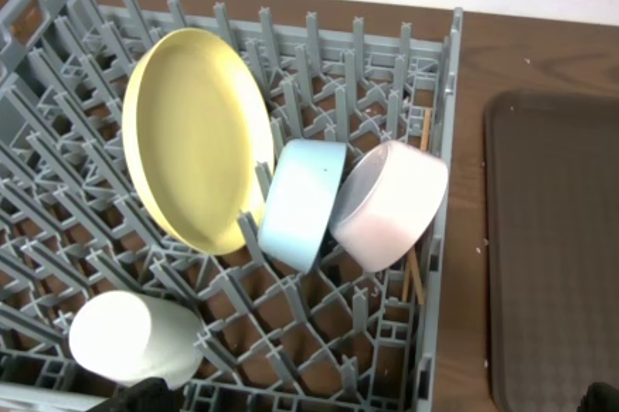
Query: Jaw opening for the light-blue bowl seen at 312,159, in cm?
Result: Best guess: 5.0 centimeters.
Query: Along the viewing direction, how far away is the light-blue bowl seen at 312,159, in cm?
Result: It's about 35.5 centimeters away.
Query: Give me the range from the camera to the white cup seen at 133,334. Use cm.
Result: Close to 31.9 centimeters.
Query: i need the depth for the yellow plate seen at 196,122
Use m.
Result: The camera is 0.391 meters from the yellow plate seen at 196,122.
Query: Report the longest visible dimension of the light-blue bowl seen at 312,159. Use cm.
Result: About 9.9 centimeters.
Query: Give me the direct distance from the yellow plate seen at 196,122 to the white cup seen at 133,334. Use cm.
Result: Roughly 18.2 centimeters in a straight line.
